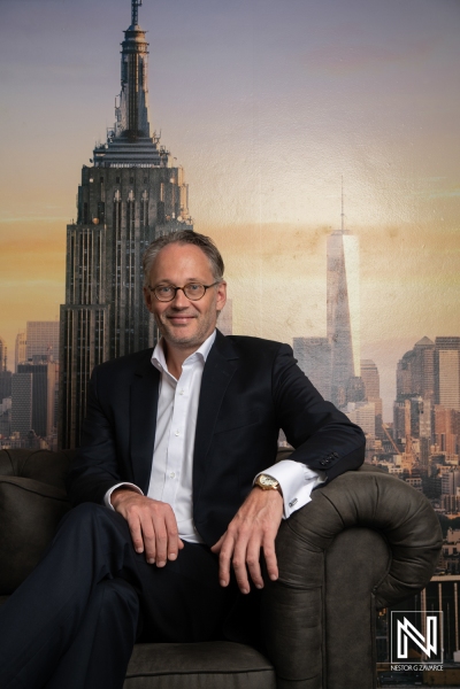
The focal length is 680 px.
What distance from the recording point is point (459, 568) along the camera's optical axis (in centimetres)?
283

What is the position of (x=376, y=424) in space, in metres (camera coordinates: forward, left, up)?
(2.87, -0.62, -0.34)

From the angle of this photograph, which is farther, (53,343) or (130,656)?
(53,343)

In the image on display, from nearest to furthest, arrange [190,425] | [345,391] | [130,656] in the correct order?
[130,656] → [190,425] → [345,391]

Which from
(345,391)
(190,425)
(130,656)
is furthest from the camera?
(345,391)

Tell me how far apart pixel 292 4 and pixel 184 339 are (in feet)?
5.54

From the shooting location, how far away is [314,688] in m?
1.66

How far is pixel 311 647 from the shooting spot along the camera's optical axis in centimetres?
165

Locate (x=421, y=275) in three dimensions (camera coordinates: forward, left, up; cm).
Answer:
(289, -81, 29)

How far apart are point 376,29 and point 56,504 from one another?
233 centimetres

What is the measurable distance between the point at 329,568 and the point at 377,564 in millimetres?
136

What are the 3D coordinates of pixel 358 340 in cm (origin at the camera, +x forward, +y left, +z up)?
(289, -54, 2)

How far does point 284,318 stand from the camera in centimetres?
292

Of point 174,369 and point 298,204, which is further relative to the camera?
point 298,204

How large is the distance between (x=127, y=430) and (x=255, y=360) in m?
0.46

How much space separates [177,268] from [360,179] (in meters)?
1.11

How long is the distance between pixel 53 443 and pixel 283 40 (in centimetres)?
200

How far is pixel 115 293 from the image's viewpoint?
9.76ft

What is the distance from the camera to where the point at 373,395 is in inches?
113

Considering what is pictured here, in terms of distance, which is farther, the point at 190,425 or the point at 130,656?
the point at 190,425

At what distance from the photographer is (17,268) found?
2945 millimetres

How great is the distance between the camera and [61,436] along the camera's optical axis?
295cm

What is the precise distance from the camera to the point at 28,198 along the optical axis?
297 cm
